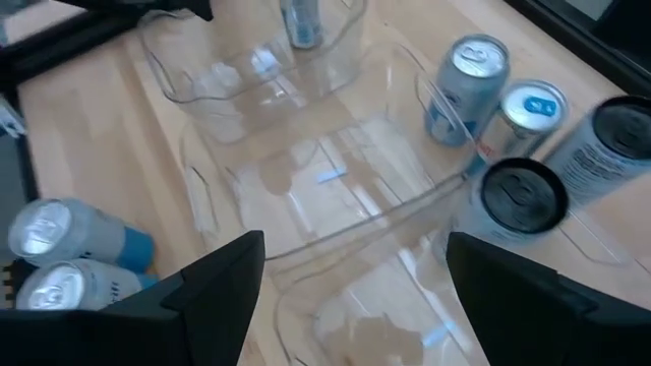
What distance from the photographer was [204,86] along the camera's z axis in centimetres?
49.4

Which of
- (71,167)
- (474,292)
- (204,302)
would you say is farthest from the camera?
(71,167)

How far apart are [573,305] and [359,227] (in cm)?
32.0

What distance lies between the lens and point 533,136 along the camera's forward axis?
0.269 meters

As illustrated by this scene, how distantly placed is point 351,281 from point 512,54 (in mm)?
380

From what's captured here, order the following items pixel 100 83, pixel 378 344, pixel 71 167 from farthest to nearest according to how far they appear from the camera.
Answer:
pixel 100 83
pixel 71 167
pixel 378 344

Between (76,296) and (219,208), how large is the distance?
17.4cm

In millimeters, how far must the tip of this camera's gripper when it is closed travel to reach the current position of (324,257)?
268

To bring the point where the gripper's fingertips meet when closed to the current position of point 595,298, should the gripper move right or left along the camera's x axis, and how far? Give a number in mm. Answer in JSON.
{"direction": "right", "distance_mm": 42}

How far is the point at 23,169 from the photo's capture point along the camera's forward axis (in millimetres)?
469

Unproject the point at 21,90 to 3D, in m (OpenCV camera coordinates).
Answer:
(-0.501, -0.156, 0.538)

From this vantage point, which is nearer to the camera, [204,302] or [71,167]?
[204,302]

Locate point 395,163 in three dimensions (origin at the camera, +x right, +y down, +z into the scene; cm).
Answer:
(8.5, -2.7, 40.7)

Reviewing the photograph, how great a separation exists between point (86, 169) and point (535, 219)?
53.1cm

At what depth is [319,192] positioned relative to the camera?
0.402m

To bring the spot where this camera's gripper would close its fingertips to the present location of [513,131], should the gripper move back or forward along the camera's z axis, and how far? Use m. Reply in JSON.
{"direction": "forward", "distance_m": 0.163}

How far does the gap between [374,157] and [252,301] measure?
0.337 metres

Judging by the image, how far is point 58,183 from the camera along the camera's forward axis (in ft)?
1.483

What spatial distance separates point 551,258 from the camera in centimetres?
34.2

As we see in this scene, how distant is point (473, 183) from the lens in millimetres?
231

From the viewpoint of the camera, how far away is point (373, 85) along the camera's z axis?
1.505 feet

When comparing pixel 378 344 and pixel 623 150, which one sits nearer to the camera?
pixel 623 150

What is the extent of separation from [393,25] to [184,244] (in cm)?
42.9

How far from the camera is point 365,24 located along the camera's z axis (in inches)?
20.04

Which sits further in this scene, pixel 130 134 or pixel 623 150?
pixel 130 134

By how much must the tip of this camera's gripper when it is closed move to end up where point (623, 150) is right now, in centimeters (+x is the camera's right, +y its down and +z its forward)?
(19.2, -4.2, 11.4)

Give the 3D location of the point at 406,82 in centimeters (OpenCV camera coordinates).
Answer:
(11.0, -14.2, 45.5)
